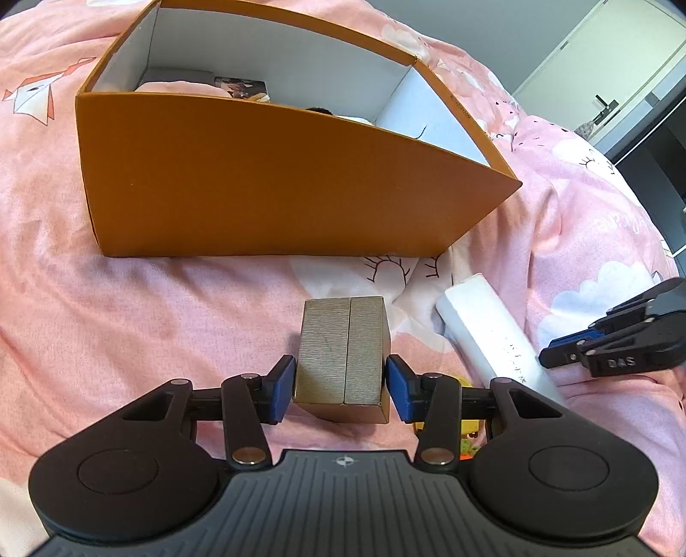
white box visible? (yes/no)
yes
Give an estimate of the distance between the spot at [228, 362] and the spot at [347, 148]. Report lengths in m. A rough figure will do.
Around 0.13m, point to point.
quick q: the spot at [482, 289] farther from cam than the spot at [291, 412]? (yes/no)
yes
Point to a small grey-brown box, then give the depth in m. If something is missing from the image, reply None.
[343, 356], 0.15m
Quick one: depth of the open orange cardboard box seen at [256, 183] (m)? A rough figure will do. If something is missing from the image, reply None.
Its depth is about 0.16m.
